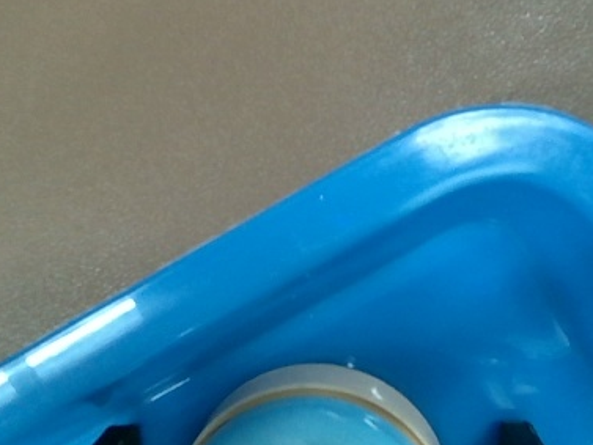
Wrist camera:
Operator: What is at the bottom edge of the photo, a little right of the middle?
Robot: It is a round, light blue object with a pale cream rim, only partly in view.
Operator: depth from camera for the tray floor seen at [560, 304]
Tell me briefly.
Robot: The depth is 13.6 cm.
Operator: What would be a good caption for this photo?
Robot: A corner of a shiny blue tray on a brownish-grey surface, with part of a round, pale-rimmed object inside it.
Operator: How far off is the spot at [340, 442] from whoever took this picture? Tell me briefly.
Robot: 11.7 cm, roughly.
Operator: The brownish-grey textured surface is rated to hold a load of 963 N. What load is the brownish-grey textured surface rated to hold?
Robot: It is rated to hold 963 N.
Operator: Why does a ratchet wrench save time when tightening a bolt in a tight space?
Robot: It can swing back without turning the bolt, so you don't have to lift it off and refit it after each stroke.
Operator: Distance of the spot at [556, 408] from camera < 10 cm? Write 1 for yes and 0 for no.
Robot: 0
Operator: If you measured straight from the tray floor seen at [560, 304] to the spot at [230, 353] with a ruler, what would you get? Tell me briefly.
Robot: I'd say 7.9 cm.
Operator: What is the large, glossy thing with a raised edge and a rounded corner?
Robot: It looks like a blue plastic tray.
